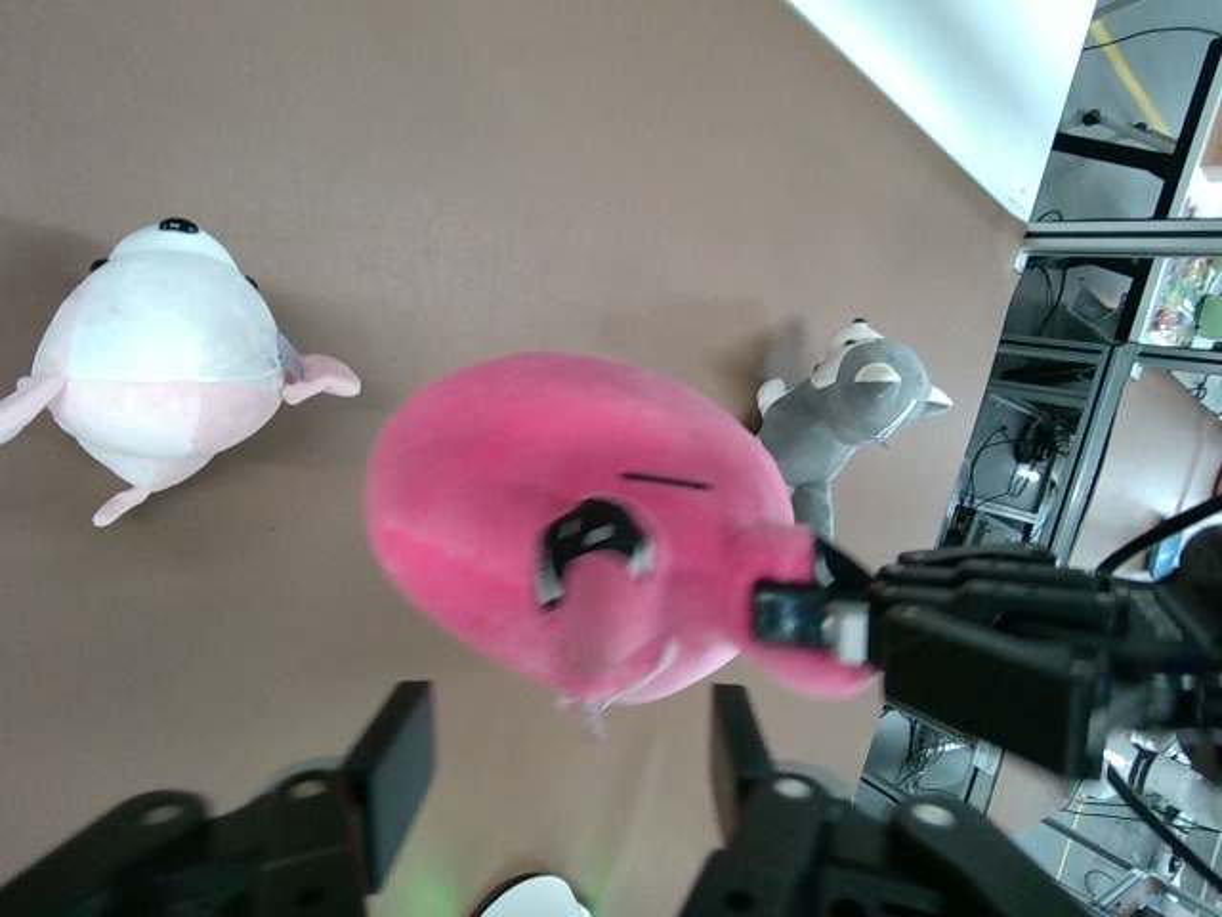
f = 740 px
Give me the depth of the pink toy at pixel 569,511. (in centimeters) Number only.
=> 32.6
Ignore everything else; how wide is the pink toy at pixel 569,511? (in centimeters) Number only.
=> 19.1
